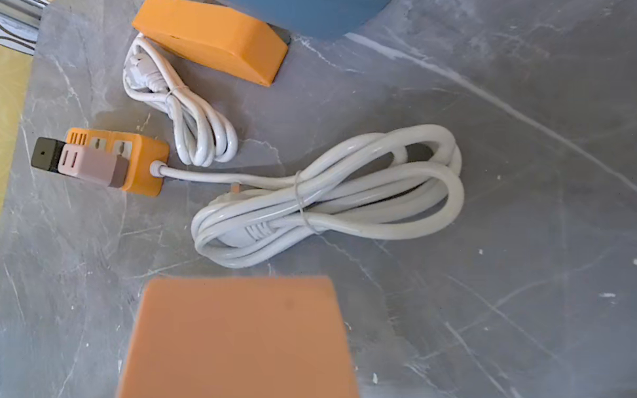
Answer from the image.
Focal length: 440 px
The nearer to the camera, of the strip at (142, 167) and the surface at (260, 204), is the surface at (260, 204).
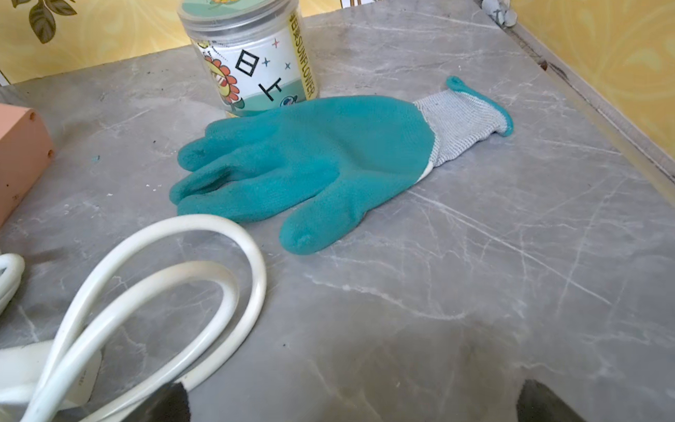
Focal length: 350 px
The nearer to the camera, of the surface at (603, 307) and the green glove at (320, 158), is the surface at (603, 307).
